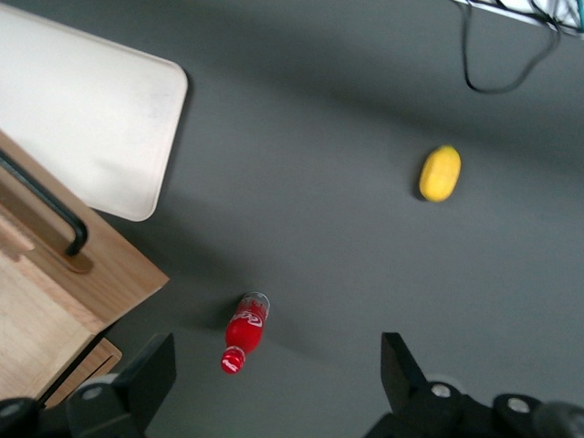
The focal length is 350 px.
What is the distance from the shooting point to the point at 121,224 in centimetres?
61.0

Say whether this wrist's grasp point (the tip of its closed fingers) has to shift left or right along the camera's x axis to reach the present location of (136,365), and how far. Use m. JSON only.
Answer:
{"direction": "left", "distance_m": 0.043}

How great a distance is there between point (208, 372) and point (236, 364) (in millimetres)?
248

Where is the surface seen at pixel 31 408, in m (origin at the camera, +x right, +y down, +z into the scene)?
(-0.072, 0.052, 0.096)

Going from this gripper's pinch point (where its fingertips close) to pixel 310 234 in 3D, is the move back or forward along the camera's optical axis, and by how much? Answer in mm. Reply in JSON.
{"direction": "forward", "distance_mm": 448}

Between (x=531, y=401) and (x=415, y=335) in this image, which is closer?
(x=531, y=401)

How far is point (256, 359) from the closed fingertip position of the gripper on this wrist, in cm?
53.3

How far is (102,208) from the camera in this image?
60.4 cm

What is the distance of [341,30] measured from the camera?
54.9cm

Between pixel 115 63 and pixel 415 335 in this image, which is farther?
pixel 415 335

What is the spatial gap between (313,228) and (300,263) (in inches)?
2.56

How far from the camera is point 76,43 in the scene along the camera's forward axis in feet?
1.838

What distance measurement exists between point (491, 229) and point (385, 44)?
353mm

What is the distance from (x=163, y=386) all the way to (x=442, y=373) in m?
0.636

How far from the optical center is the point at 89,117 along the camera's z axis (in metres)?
0.580

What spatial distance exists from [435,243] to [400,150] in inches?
6.72

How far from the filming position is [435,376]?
638mm

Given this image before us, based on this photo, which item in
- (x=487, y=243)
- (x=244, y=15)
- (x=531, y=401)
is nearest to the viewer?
(x=531, y=401)

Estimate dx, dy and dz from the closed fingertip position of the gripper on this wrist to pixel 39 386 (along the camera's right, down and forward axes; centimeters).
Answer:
(-24.4, 11.2, 19.0)

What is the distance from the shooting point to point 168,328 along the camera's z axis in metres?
0.639

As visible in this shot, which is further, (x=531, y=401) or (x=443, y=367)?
(x=443, y=367)

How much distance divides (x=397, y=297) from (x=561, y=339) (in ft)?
1.008

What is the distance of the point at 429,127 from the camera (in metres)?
0.570

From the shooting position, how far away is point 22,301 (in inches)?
13.68

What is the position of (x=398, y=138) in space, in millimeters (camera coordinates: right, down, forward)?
(167, -133, 574)

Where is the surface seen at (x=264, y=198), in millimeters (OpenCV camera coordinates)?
(-54, -35, 596)

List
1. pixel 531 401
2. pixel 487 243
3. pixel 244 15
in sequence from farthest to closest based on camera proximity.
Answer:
pixel 487 243
pixel 244 15
pixel 531 401
